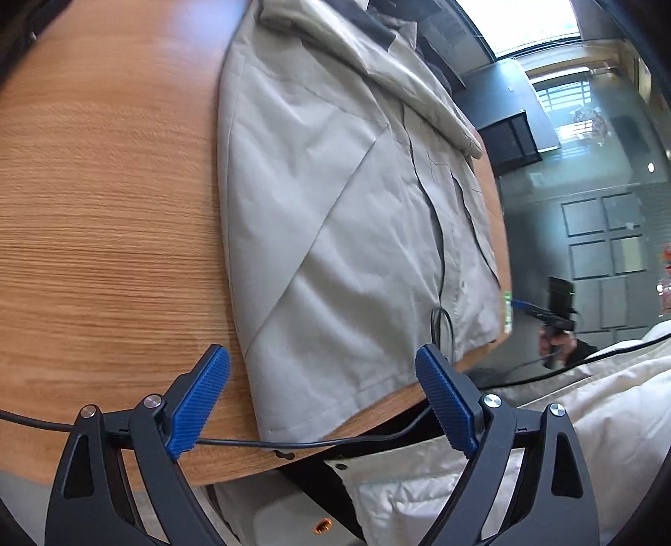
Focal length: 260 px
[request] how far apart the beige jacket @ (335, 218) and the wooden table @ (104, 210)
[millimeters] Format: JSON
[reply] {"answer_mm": 165}
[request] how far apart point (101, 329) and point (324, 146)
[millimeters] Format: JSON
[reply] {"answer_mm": 213}
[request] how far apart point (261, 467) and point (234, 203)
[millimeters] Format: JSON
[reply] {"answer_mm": 182}
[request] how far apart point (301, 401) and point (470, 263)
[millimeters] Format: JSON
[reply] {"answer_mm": 356}
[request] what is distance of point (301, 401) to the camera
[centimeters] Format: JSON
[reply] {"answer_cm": 16.3}
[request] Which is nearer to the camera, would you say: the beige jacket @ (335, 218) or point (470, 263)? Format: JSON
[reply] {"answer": "beige jacket @ (335, 218)"}
